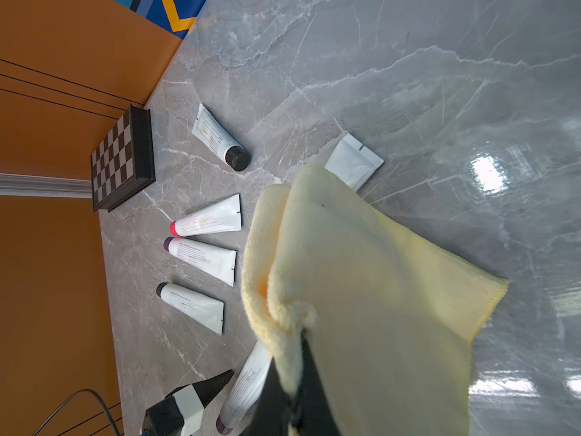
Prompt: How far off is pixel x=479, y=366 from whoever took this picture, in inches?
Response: Approx. 7.5 in

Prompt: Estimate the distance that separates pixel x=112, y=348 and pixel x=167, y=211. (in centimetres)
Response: Approx. 50.8 cm

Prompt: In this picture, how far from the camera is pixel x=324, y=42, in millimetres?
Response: Approx. 271 mm

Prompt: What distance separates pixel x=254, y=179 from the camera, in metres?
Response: Approx. 0.343 m

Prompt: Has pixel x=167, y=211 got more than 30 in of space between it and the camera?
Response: No

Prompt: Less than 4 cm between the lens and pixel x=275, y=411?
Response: No

